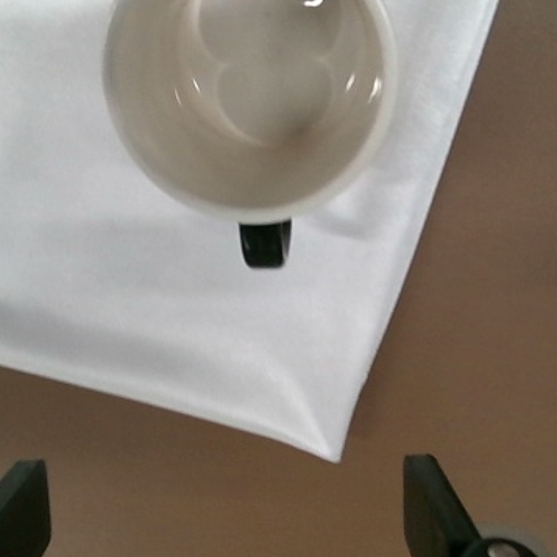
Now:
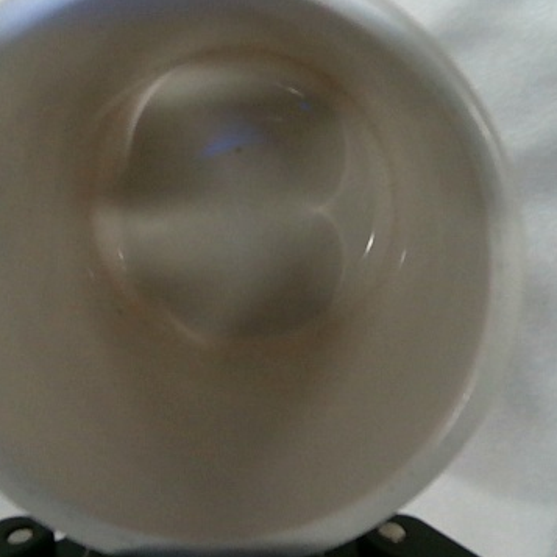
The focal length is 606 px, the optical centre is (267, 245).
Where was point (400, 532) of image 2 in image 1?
on the gripper
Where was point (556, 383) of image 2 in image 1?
[438, 69]
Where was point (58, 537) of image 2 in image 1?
on the gripper
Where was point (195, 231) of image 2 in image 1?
out of view
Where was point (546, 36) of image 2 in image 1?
out of view
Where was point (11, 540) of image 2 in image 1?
on the gripper
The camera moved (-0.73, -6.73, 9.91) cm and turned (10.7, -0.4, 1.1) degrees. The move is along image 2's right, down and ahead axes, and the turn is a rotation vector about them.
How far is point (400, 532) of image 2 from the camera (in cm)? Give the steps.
Same point in image 1: it moves with the camera, so can't triangulate
Depth by eye ≈ 10.9 cm
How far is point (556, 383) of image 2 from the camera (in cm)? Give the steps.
Same point in image 1: (438, 69)
Lens distortion: small
With the camera's turn undone = (438, 69) rotated by (-10.7, 0.4, -1.1) degrees = (434, 183)
Disparity in y = 183 − 383 = -200 px
Pixels from centre = 183 − 245 = -62 px
Depth = (focal length × move down − pixels from centre × move ahead) / disparity = (606 × (-6.73) − (-62) × 9.91) / (-200) = (-4078.38 − (-614.42)) / (-200) = -3463.96 / (-200) = 17.3 cm
